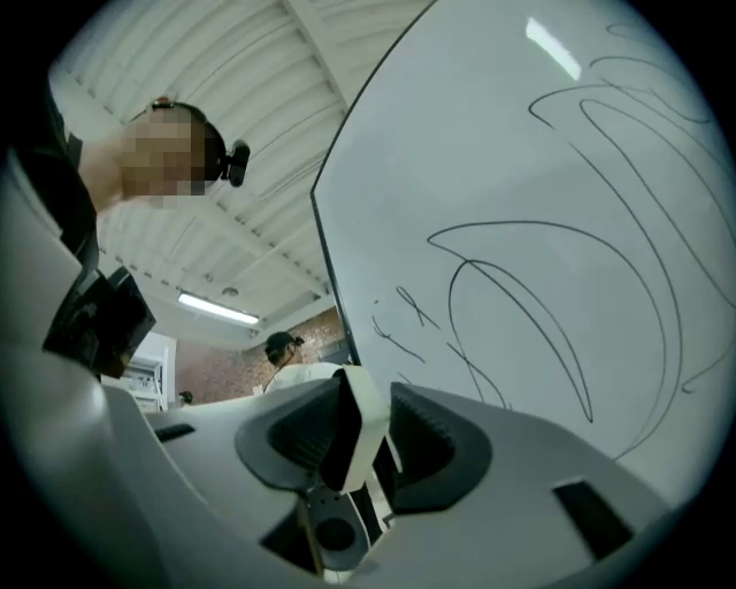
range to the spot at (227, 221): 4.5 feet
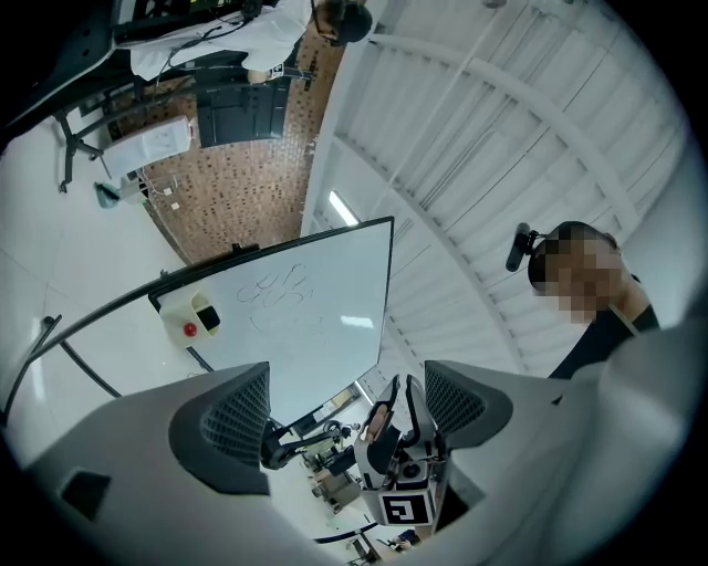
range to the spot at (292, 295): 1.8 feet
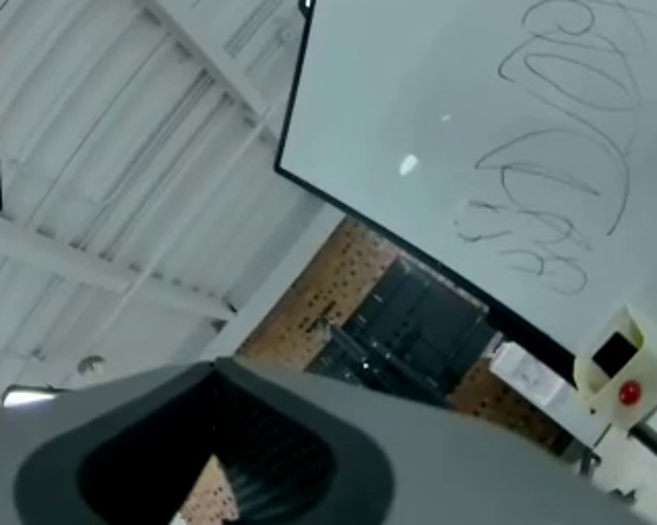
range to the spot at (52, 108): 3.3 feet
